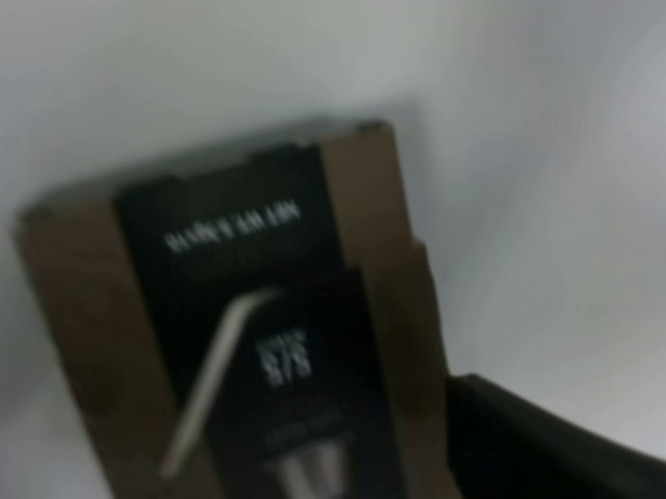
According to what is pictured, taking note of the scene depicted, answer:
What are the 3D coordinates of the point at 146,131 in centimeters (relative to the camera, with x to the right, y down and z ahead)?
(-4.0, -2.6, 13.6)

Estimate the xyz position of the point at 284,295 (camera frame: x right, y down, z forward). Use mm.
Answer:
(-10, 9, 122)

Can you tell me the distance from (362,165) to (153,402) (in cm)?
6.0

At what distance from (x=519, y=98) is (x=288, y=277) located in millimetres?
78

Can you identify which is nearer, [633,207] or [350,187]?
[350,187]

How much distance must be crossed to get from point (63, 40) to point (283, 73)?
4.5 centimetres

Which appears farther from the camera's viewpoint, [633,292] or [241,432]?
[633,292]

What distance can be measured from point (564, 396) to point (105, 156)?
14.2 cm

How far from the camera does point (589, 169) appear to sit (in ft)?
0.55

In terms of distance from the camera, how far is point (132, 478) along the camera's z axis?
0.12 m

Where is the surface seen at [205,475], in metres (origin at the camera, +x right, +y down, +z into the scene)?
(-0.026, 0.045, 0.126)

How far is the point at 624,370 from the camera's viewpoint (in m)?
0.19

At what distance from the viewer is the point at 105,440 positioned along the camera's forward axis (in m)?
0.12

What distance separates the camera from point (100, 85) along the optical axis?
0.13 m

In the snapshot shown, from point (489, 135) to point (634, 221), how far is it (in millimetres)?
51

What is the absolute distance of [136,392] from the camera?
120 millimetres

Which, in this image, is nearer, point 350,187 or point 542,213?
point 350,187

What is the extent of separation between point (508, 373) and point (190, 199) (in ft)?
0.36

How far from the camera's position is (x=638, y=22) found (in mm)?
158

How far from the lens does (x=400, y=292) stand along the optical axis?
130mm

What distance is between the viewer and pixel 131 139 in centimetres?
13.6
